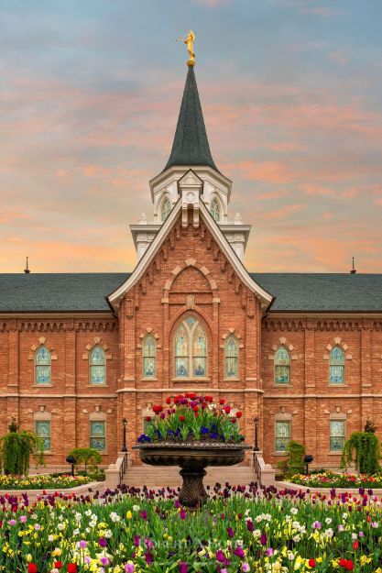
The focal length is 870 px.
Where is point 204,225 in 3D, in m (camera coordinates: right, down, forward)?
(0.62, -2.75, 39.47)

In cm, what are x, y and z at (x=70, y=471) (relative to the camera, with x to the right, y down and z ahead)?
(-571, 880, 4128)

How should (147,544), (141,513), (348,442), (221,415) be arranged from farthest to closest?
1. (348,442)
2. (221,415)
3. (141,513)
4. (147,544)

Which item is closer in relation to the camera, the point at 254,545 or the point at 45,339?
the point at 254,545

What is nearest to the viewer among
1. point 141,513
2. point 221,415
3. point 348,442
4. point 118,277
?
point 141,513

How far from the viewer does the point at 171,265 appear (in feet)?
130

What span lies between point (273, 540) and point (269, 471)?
2093 cm

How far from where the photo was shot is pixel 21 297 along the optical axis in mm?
44438

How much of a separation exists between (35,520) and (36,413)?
30.5m

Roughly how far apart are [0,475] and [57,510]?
825 inches

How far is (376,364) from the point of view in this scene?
43.4 metres

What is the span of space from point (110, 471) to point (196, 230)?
1213cm

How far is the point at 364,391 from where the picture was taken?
42875mm

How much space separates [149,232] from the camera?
51.8m

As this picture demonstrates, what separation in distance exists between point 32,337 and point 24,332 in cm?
49

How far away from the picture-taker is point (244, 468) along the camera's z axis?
35.9 metres

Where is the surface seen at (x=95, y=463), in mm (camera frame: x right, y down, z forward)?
(-4575, 8490, 41688)

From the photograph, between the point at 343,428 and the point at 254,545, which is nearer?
the point at 254,545

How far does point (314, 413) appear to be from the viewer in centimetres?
4278

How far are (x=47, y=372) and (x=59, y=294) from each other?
4323mm

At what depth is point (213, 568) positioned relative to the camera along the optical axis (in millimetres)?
10781

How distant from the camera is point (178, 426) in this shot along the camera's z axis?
17.5 m
